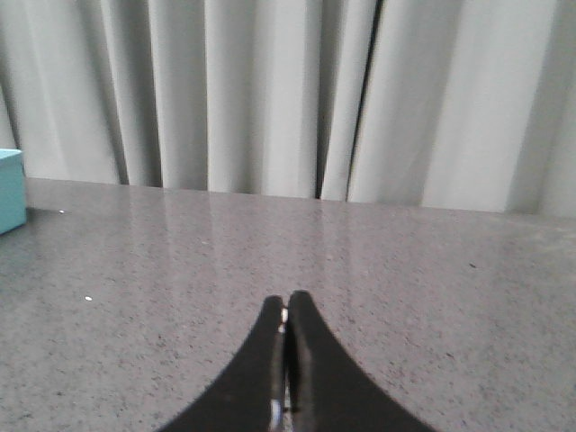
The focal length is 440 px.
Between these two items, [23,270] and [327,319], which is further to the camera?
[23,270]

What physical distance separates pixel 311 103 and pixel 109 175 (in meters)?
0.390

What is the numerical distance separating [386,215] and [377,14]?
28.2cm

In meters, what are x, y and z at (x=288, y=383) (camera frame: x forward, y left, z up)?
(0.094, -0.001, -0.037)

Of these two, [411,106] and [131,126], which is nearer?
[411,106]

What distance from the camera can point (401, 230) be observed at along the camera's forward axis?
60.3 cm

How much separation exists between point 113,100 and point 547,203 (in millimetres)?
722

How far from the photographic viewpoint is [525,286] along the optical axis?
1.533 feet

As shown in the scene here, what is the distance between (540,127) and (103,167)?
27.60 inches

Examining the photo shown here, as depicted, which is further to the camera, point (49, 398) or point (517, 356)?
point (517, 356)

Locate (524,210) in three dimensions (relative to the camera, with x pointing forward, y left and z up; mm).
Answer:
(681, -364, -7)

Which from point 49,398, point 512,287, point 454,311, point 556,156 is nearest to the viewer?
point 49,398

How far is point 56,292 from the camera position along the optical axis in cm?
45.4

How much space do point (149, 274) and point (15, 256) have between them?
17.4 centimetres

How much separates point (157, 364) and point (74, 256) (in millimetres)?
239

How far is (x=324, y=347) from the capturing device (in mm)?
85

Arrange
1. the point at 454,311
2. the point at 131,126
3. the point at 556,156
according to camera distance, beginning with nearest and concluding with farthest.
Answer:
the point at 454,311, the point at 556,156, the point at 131,126

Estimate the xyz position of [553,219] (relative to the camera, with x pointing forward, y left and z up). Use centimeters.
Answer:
(64.2, -38.5, -1.9)

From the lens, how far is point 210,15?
25.57 inches

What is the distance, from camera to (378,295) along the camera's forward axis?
17.67 inches

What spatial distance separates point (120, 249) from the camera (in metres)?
0.547

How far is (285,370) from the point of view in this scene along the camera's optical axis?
0.288 ft

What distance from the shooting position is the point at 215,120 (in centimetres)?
71.6
